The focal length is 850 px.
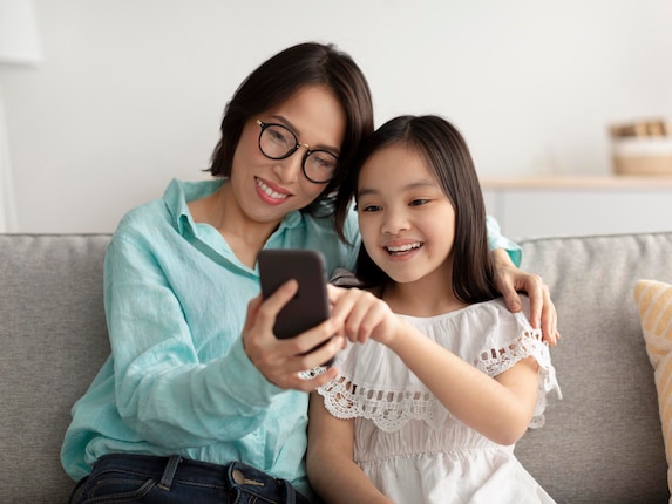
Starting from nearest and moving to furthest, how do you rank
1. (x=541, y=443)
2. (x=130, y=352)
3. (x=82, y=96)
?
(x=130, y=352)
(x=541, y=443)
(x=82, y=96)

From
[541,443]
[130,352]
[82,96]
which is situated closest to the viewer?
[130,352]

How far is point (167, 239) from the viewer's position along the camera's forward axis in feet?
4.97

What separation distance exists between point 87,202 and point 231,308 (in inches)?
87.9

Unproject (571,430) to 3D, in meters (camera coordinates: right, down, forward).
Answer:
(0.45, 0.34, 1.64)

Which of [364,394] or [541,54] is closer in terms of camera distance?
[364,394]

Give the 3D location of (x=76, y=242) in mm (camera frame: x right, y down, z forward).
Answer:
(-523, -20, 1715)

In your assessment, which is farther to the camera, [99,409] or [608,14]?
[608,14]

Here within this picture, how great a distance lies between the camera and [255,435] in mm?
1432

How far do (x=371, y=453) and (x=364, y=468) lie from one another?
29 mm

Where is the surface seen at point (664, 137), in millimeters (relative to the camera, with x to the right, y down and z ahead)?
(1310, -456, 3407)

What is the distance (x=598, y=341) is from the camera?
1668 millimetres

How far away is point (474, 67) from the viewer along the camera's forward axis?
3.74 meters

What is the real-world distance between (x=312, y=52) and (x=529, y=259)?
616mm

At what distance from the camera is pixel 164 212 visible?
156 cm

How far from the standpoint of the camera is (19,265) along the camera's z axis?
1.64 meters

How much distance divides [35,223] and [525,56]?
223 cm

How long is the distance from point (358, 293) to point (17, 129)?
2.74m

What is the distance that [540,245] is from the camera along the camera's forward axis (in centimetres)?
180

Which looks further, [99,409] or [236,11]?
[236,11]

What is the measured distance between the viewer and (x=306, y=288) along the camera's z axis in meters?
1.06

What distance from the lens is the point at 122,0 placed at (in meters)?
3.47

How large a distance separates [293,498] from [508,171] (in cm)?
269
